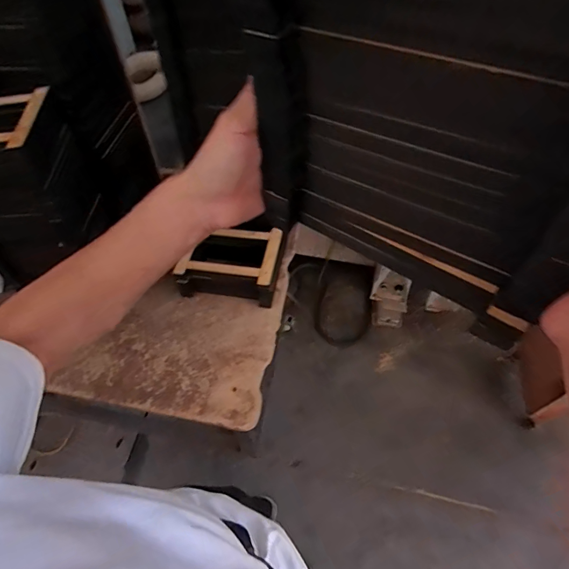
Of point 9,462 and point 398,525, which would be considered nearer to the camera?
point 9,462

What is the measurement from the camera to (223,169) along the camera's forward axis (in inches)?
12.44

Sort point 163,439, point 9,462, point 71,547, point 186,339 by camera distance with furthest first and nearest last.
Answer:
1. point 163,439
2. point 186,339
3. point 9,462
4. point 71,547

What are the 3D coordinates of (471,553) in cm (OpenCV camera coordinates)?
(59.1, 86.0, 128.2)

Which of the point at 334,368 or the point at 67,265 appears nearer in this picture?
the point at 67,265

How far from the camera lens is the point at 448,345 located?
176.6cm

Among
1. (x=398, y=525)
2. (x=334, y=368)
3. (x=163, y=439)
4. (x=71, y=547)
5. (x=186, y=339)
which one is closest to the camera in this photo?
(x=71, y=547)

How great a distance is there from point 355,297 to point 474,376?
58.3cm

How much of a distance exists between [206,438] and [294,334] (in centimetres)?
60.5

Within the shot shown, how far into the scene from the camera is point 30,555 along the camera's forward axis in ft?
0.632

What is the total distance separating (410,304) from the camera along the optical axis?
1.872 m

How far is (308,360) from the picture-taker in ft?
5.714

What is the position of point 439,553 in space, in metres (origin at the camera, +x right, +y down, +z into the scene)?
(0.499, 0.878, 1.299)

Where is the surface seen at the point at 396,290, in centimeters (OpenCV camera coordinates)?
(46.7, 2.7, 169.9)

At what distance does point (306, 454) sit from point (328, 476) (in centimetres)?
11.0

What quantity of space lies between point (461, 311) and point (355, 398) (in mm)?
620

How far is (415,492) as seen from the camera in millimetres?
1391

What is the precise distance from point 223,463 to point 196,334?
77.4 cm

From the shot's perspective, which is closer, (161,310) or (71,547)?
(71,547)

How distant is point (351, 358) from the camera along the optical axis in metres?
1.740

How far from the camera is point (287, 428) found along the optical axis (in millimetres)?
1564

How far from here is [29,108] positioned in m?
0.696

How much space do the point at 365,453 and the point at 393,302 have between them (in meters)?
0.634
